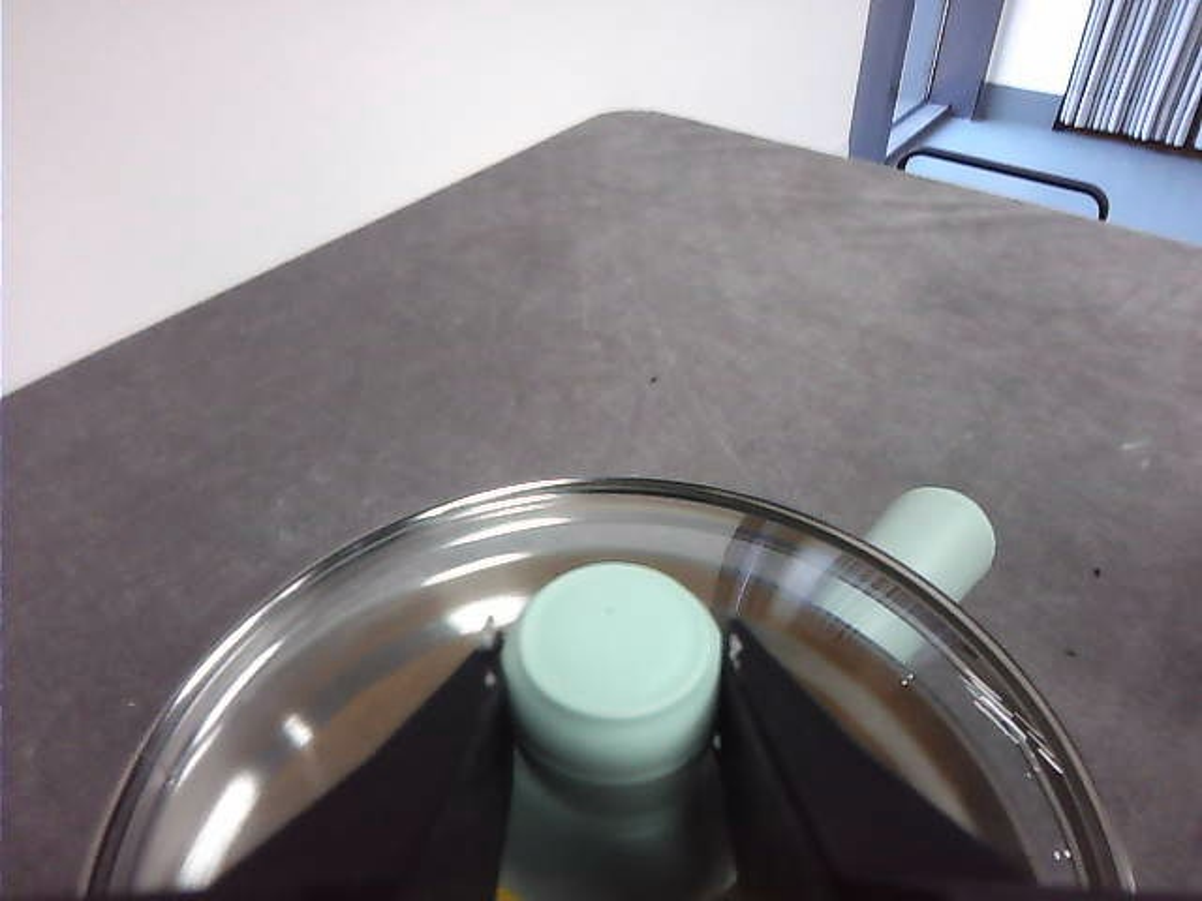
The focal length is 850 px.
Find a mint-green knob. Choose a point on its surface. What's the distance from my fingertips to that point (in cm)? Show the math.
Where the fingertips would meet: at (622, 656), depth: about 12.3 cm
Mint-green knob: at (611, 656), depth: about 10.3 cm
Forward = object depth - fingertip depth = 10.3 - 12.3 = -2.0 cm
Right of the fingertips: about -0.1 cm
Down from the fingertips: about -0.5 cm
Total distance = sqrt(forward^2 + right^2 + down^2) = sqrt((-2.0)^2 + (-0.1)^2 + (-0.5)^2) = 2.1 cm
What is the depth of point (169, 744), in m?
0.143
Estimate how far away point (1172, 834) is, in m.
0.295
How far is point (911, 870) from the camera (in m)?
0.068
